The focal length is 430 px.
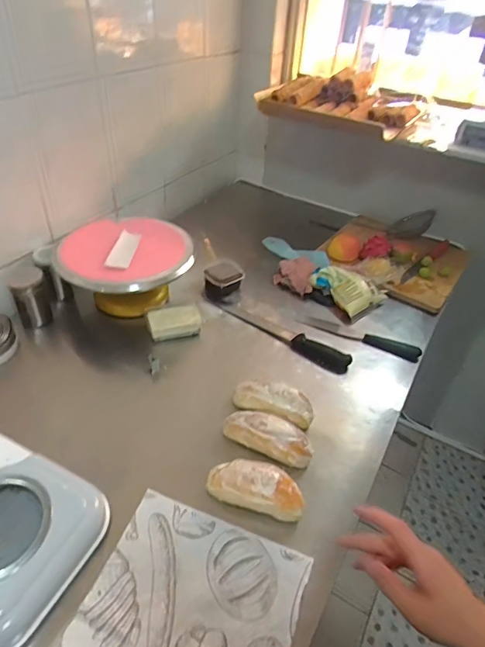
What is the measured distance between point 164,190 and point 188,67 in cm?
32.1

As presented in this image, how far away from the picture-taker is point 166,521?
2.015 feet

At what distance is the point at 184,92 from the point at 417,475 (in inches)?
57.10

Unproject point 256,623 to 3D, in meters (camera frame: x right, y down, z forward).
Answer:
(0.017, 0.370, 0.534)

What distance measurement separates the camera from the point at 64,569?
1.823 feet

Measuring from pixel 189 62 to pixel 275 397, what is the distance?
92.7cm

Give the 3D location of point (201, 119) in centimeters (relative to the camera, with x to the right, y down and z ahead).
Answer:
(-11.9, -59.6, 126.0)

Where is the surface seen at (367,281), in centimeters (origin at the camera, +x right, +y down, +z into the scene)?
(29.7, -10.0, 102.4)

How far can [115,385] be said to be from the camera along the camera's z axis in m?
0.882

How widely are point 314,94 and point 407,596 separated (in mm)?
1246

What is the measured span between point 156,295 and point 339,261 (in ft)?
1.596

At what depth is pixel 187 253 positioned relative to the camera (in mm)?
931

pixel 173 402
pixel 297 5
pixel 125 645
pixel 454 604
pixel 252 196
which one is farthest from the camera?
pixel 252 196

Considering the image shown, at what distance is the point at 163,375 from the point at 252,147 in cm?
93.6

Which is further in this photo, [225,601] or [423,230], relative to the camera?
[423,230]

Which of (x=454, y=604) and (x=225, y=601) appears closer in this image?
(x=454, y=604)

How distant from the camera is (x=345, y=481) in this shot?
667 mm

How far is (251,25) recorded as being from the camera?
50.98 inches

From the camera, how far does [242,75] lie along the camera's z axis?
1367 millimetres

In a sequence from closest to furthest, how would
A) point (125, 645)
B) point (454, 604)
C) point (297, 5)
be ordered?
1. point (454, 604)
2. point (125, 645)
3. point (297, 5)

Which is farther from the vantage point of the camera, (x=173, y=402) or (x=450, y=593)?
(x=173, y=402)

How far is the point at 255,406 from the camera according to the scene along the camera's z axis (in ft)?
2.454

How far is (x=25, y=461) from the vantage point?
24.65 inches
